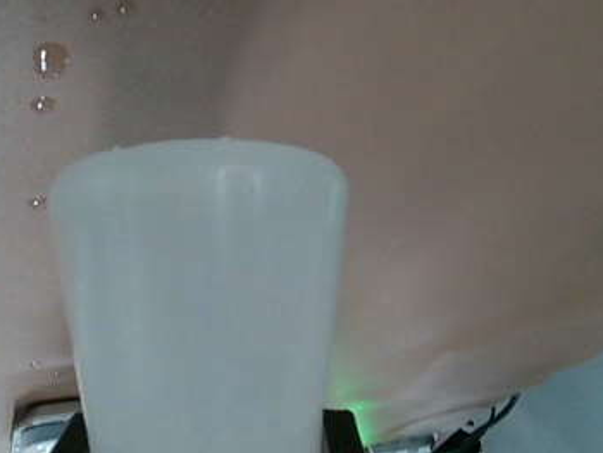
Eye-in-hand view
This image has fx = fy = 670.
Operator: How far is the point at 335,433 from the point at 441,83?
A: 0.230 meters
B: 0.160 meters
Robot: A
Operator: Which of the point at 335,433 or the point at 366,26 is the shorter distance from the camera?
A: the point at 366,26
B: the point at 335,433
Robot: B
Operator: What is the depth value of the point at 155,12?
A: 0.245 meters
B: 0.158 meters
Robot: A
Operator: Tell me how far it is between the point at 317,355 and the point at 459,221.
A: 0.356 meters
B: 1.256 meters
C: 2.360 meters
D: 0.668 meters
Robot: A
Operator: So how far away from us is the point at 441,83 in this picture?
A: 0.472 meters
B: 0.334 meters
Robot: B
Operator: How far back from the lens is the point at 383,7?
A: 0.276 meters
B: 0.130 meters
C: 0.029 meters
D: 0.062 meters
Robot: A
